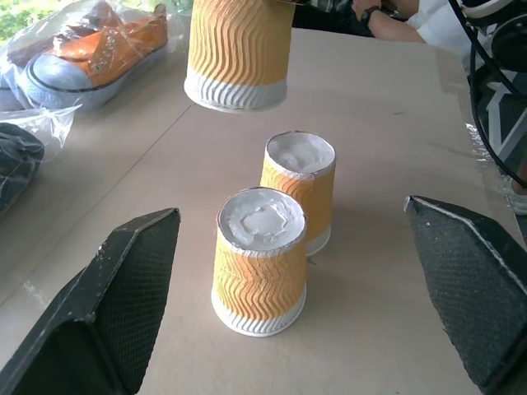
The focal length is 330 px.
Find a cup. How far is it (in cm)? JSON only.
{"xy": [258, 288], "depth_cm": 19.6}
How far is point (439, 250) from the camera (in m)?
0.082
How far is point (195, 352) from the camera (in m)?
0.210
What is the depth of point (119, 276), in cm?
6.4
